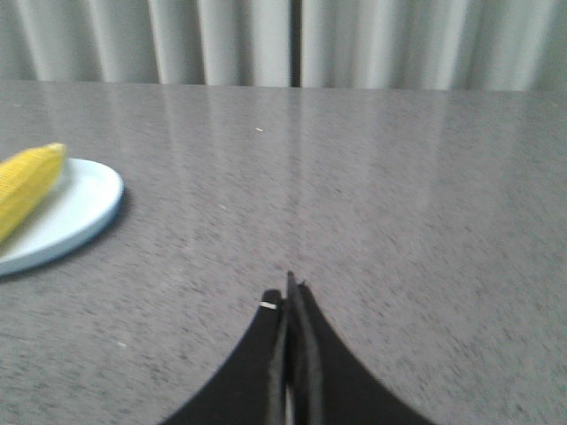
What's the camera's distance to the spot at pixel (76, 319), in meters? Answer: 0.295 meters.
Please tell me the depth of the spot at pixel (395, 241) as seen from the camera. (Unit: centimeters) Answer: 36.3 centimeters.
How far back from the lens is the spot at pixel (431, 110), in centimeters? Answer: 63.8 centimeters.
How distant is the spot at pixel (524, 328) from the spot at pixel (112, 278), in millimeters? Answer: 287 millimeters.
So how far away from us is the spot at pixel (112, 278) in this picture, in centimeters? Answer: 33.1 centimeters.
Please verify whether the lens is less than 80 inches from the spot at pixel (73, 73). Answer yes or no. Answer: Yes.
